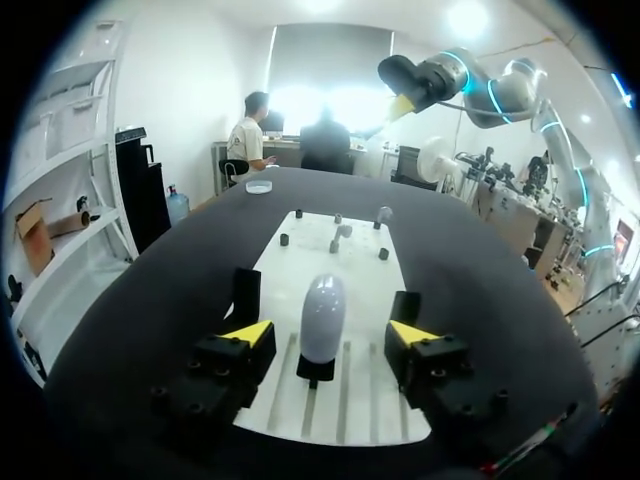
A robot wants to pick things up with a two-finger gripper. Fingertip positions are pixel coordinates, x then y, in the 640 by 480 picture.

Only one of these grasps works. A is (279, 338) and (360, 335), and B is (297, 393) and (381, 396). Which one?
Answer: A

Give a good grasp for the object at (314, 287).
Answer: [[283, 333], [357, 339]]

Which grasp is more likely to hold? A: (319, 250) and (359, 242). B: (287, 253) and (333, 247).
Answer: A

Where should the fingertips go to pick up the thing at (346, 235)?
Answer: [[324, 237], [356, 257]]

